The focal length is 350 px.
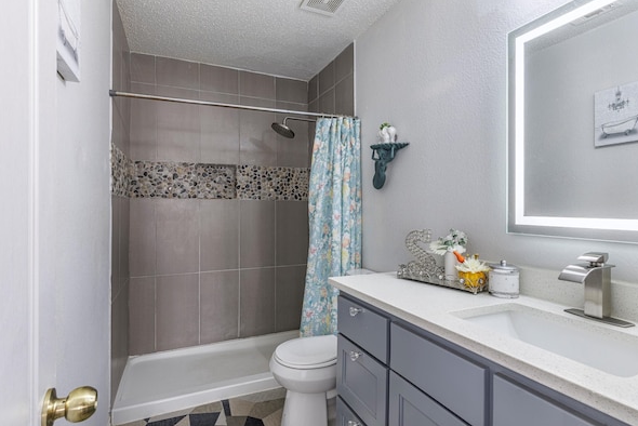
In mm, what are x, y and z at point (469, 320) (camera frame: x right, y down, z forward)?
(506, 360, 1160)

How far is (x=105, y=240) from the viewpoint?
180 cm

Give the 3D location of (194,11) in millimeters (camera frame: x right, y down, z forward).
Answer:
(-771, -1246, 2135)

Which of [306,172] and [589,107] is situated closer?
[589,107]

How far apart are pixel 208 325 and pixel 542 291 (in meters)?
2.51

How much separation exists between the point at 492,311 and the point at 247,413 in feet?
5.35

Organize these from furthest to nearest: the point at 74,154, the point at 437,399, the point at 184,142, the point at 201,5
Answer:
the point at 184,142 > the point at 201,5 > the point at 74,154 > the point at 437,399

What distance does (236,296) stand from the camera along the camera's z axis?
9.95 feet

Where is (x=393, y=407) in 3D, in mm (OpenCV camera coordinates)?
(251, 656, 1179)

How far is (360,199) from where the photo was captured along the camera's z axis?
241 cm

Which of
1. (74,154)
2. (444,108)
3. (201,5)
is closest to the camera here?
(74,154)

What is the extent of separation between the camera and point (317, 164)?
243 centimetres

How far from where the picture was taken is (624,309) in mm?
1021

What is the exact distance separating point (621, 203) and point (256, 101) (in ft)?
8.94

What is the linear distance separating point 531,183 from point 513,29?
620 mm

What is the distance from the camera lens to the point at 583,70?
1150 mm

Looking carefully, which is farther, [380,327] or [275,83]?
[275,83]

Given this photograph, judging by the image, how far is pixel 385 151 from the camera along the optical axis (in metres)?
2.03

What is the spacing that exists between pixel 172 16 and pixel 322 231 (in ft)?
5.58

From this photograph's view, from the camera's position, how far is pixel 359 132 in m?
2.42

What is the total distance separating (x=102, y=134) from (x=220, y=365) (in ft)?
5.98

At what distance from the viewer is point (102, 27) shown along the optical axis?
1666mm
